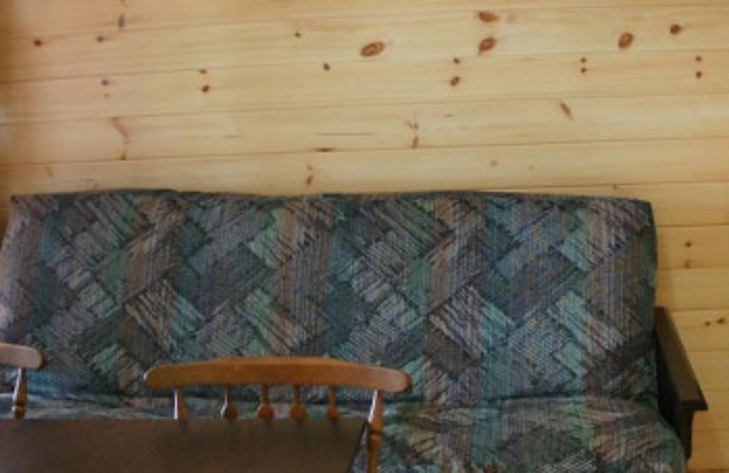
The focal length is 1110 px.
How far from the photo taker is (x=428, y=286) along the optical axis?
3097mm

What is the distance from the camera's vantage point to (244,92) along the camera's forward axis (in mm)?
3386

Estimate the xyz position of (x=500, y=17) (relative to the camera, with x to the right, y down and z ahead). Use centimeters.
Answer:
(40, -64, 319)

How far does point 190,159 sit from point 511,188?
3.20 ft

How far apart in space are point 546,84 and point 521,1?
0.82 ft

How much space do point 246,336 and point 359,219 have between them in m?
0.45

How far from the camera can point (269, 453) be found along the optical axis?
2113mm

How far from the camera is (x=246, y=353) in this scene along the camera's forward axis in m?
3.13

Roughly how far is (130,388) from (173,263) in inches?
14.2

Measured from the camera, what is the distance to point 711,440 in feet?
11.0

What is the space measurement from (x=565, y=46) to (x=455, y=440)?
1194 millimetres

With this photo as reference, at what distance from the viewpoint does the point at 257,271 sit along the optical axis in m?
3.19

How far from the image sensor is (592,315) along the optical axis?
9.80 ft

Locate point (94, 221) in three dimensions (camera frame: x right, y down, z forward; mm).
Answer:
(-762, -44, 3336)

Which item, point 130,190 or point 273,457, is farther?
point 130,190

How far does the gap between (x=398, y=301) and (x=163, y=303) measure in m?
0.66

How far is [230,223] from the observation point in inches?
128

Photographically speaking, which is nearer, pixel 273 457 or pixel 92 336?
pixel 273 457

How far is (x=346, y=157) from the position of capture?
3360 mm

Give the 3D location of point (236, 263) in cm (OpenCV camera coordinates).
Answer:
(-35, 7, 321)
